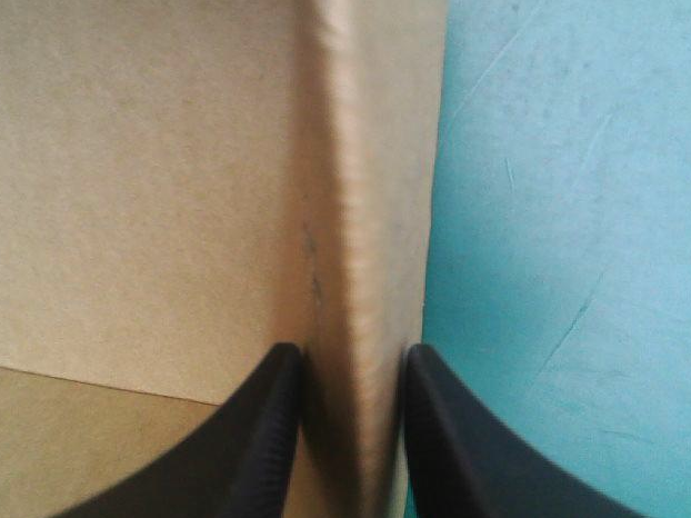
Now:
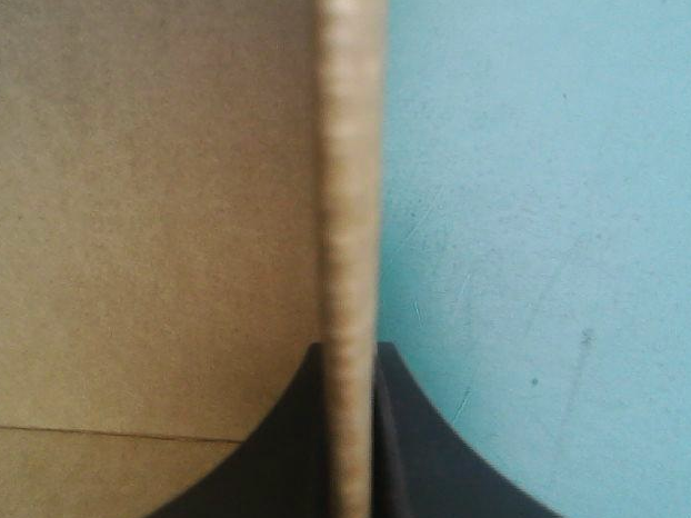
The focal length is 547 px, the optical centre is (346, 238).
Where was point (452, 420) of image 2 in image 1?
[554, 349]
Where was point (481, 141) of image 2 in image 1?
out of view
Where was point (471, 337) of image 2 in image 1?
[600, 222]
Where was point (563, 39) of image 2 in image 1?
out of view
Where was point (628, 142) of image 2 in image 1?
out of view
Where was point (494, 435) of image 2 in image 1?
[622, 374]
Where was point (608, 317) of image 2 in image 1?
out of view
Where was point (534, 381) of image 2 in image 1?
out of view
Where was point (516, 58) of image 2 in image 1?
out of view
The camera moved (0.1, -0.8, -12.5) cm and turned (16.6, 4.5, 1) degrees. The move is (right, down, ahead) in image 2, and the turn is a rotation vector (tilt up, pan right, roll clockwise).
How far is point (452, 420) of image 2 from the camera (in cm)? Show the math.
Same point in image 1: (554, 349)
Lens distortion: small
Corrected for the turn = (554, 349) rotated by (-16.6, -4.5, -1) degrees = (529, 520)
Parallax in y = 520 - 420 = 100 px
Pixels from centre = 520 - 238 = 282 px
Depth = (focal length * move down - pixels from centre * move ahead) / parallax = (547 * (-0.8) - 282 * (-12.5)) / 100 = (-437.6 - (-3525)) / 100 = 3087.4 / 100 = 30.9 cm
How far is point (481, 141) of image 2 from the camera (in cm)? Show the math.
Same point in image 1: out of view, so can't triangulate
Estimated depth ~ 34.3 cm
